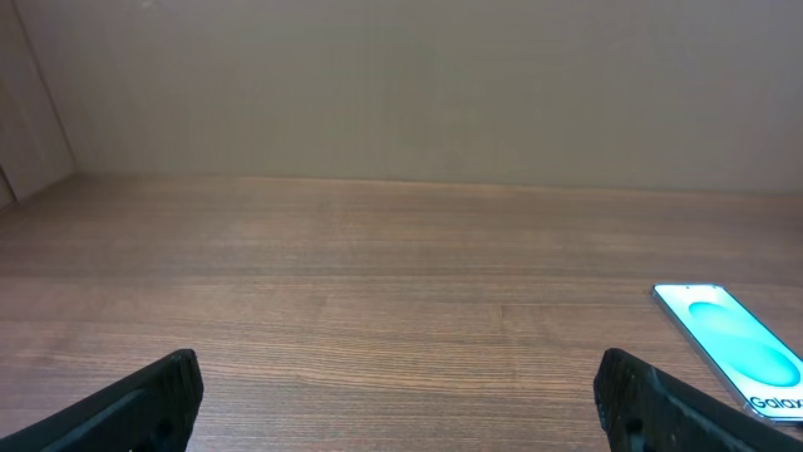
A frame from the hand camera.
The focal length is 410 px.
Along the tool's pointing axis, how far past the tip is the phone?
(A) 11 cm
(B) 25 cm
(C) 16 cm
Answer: C
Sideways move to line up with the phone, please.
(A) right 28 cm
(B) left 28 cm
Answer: A
